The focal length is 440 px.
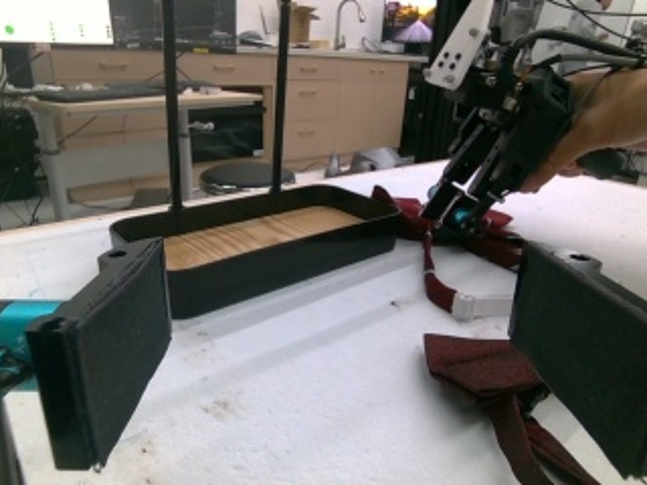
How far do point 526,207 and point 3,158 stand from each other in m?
2.648

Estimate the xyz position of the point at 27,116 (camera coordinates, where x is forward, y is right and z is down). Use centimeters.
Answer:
(223.1, -157.8, -67.3)

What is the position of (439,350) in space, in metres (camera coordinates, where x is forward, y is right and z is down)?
(0.209, 0.054, 0.051)

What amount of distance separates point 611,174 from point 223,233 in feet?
0.991

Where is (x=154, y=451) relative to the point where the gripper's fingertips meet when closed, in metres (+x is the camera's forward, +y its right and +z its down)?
(0.044, -0.065, 0.070)

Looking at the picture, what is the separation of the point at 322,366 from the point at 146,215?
0.174m

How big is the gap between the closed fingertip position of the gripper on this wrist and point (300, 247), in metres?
0.163

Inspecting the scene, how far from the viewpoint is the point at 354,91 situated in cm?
332.8

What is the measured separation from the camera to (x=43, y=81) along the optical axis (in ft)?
6.865

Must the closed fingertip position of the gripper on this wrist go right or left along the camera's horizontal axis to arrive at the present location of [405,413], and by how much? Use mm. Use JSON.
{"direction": "right", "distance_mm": 31}

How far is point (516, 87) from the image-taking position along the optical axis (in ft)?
1.004

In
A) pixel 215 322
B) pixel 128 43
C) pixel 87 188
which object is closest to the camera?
pixel 215 322

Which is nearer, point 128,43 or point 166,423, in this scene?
point 166,423

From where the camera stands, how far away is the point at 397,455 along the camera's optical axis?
164 millimetres

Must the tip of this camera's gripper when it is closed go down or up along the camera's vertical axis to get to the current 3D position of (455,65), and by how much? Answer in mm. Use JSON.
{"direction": "up", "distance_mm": 128}

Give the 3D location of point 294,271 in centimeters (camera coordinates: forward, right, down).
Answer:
(28.0, -1.9, 1.9)

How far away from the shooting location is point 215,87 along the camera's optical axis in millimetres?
1875

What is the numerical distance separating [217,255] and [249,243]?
30 mm

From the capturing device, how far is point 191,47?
1970 mm

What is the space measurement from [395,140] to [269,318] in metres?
3.796

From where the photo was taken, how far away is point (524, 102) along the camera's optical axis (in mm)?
306

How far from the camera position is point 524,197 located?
50.8 centimetres

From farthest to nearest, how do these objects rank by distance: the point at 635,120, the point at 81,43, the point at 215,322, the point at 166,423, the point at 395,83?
the point at 395,83
the point at 81,43
the point at 635,120
the point at 215,322
the point at 166,423

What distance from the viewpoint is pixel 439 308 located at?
0.878 ft

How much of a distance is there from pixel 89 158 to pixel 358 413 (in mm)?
1822

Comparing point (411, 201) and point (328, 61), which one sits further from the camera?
point (328, 61)

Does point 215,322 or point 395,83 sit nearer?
point 215,322
